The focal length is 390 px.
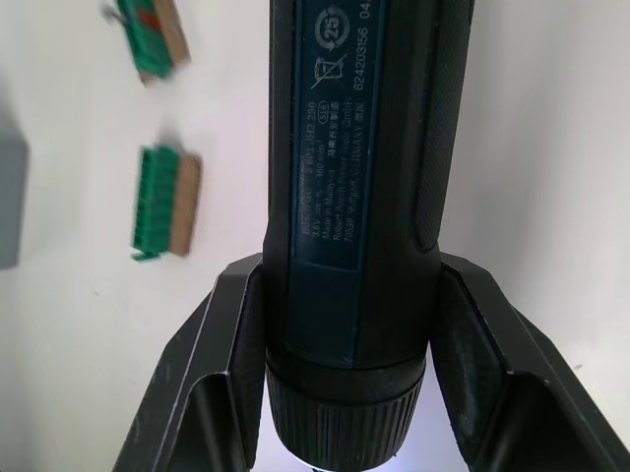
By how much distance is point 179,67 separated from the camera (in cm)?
17.4

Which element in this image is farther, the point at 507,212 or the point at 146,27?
the point at 146,27

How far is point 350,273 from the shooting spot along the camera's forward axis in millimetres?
71

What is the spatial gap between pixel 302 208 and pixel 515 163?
7.4 cm

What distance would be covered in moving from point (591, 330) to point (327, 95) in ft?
0.341

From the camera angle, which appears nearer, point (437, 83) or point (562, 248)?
point (437, 83)

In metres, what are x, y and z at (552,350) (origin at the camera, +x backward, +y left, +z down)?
(-0.062, -0.039, 0.019)

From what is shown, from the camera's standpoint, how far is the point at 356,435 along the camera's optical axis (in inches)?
3.23

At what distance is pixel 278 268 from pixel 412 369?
3.6 centimetres

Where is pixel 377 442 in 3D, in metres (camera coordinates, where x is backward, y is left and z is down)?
(-0.085, -0.014, 0.047)

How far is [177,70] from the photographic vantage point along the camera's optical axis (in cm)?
17.4

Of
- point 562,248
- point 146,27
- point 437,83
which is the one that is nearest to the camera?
point 437,83

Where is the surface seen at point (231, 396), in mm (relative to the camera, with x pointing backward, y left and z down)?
(-61, 14, 26)

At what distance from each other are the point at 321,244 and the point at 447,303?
0.029 m

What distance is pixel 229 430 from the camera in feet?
0.211

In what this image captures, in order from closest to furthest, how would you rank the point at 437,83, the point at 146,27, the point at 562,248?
the point at 437,83 → the point at 562,248 → the point at 146,27

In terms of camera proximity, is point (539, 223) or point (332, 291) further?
point (539, 223)

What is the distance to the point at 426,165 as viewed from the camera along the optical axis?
2.67 inches

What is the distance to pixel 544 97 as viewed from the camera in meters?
0.106

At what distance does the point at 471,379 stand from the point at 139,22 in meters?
0.186

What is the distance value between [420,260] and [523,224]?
0.189 ft

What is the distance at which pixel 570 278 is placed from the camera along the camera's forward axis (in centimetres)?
11.0

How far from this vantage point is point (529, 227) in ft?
0.368
